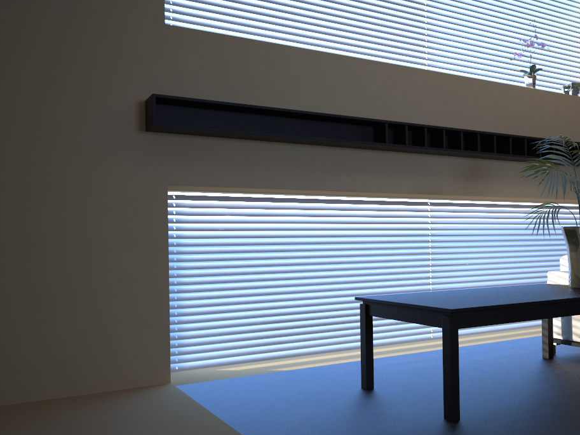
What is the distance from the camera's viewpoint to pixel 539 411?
3103mm

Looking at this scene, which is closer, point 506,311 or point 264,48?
point 506,311

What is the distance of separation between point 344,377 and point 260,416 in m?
1.04

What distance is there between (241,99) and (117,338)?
195cm

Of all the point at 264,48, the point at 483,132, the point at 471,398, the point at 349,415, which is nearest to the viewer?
the point at 349,415

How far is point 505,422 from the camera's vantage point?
2.92 meters

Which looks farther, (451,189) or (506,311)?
(451,189)

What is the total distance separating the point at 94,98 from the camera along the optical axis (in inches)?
150

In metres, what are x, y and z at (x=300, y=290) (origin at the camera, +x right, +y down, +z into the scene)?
(0.09, 0.63, 4.86)

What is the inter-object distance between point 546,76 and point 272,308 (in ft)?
14.0

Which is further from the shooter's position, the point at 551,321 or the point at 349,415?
the point at 551,321

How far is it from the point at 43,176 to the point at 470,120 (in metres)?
3.81

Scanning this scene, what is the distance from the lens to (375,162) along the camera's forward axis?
16.0 feet

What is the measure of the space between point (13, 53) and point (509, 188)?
4.49 m

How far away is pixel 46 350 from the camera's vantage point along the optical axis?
3567 mm

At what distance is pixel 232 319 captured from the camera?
4536mm

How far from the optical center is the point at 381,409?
3.20 metres

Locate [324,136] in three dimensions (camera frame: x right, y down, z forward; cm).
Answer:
(28, -66, 460)

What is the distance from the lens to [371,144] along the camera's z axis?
4599 mm

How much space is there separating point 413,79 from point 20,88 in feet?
10.5

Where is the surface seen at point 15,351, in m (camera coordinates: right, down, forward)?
(-1.71, 0.83, 3.49)

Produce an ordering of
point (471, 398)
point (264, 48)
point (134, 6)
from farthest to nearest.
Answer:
point (264, 48) → point (134, 6) → point (471, 398)

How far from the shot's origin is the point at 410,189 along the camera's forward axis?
503 cm
